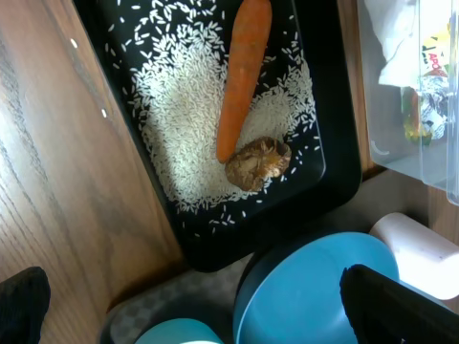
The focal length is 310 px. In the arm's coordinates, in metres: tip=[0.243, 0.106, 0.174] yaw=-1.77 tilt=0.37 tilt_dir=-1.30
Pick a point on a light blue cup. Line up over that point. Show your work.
Light blue cup: pixel (192, 329)
Going straight down, the gripper lands at: (124, 152)
Offset right in the picture: about 0.053 m
Offset up in the picture: about -0.176 m
Picture right, in the arm's axes = (cos(yaw), sin(yaw)) = (cos(-1.77), sin(-1.77)) = (-0.198, -0.980)
Picture up, in the arm's axes = (-sin(yaw), cos(yaw)) = (0.980, -0.198)
Move = offset right * picture right + offset up * picture up = 0.053 * (-0.198, -0.980) + (-0.176) * (0.980, -0.198) = (-0.183, -0.017) m
Goal = tip + move = (0.243, 0.106) + (-0.183, -0.017) = (0.060, 0.089) m
Length of the move = sqrt((-0.183)^2 + (-0.017)^2) = 0.184 m
Lined up to begin with (within 0.02 m)? 0.184 >= 0.02, so no
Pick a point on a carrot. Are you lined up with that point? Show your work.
Carrot: pixel (254, 15)
Going straight down, the gripper lands at: (124, 152)
Offset right in the picture: about 0.100 m
Offset up in the picture: about 0.108 m
Picture right, in the arm's axes = (cos(yaw), sin(yaw)) = (cos(-1.77), sin(-1.77)) = (-0.198, -0.980)
Picture up, in the arm's axes = (-sin(yaw), cos(yaw)) = (0.980, -0.198)
Move = offset right * picture right + offset up * picture up = 0.100 * (-0.198, -0.980) + 0.108 * (0.980, -0.198) = (0.086, -0.119) m
Goal = tip + move = (0.243, 0.106) + (0.086, -0.119) = (0.329, -0.013) m
Length of the move = sqrt(0.086^2 + (-0.119)^2) = 0.147 m
Lined up (within 0.02 m)? 0.147 >= 0.02, so no
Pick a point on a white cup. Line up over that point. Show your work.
White cup: pixel (435, 263)
Going straight down, the gripper lands at: (124, 152)
Offset right in the picture: about 0.296 m
Offset up in the picture: about -0.118 m
Picture right, in the arm's axes = (cos(yaw), sin(yaw)) = (cos(-1.77), sin(-1.77)) = (-0.198, -0.980)
Picture up, in the arm's axes = (-sin(yaw), cos(yaw)) = (0.980, -0.198)
Move = offset right * picture right + offset up * picture up = 0.296 * (-0.198, -0.980) + (-0.118) * (0.980, -0.198) = (-0.174, -0.267) m
Goal = tip + move = (0.243, 0.106) + (-0.174, -0.267) = (0.069, -0.161) m
Length of the move = sqrt((-0.174)^2 + (-0.267)^2) = 0.319 m
Lined up to begin with (within 0.02 m)? 0.319 >= 0.02, so no
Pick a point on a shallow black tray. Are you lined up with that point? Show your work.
Shallow black tray: pixel (314, 192)
Going straight down, the gripper lands at: (124, 152)
Offset right in the picture: about 0.192 m
Offset up in the picture: about -0.053 m
Picture right, in the arm's axes = (cos(yaw), sin(yaw)) = (cos(-1.77), sin(-1.77)) = (-0.198, -0.980)
Picture up, in the arm's axes = (-sin(yaw), cos(yaw)) = (0.980, -0.198)
Move = offset right * picture right + offset up * picture up = 0.192 * (-0.198, -0.980) + (-0.053) * (0.980, -0.198) = (-0.090, -0.178) m
Goal = tip + move = (0.243, 0.106) + (-0.090, -0.178) = (0.153, -0.072) m
Length of the move = sqrt((-0.090)^2 + (-0.178)^2) = 0.199 m
Lined up (within 0.02 m)? 0.199 >= 0.02, so no
